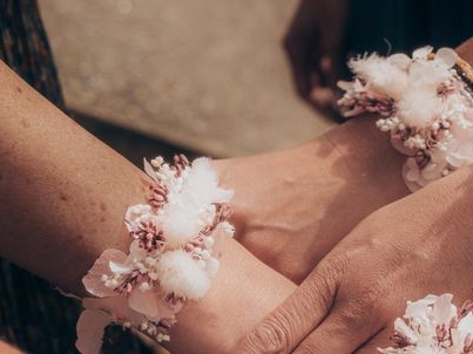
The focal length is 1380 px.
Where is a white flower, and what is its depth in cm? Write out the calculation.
Position in the image: (382, 75)
Edge pixels: (349, 62), (406, 83)
Span in pixels = √((406 - 349)² + (83 - 62)²) = 61 px
Actual span ≈ 2.7 cm
Depth = focal length · actual span / span in pixels = 1380 · 2.7 / 61 = 61.1 cm
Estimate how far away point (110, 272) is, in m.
0.553
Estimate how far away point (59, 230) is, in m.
0.550
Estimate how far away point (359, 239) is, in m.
0.575
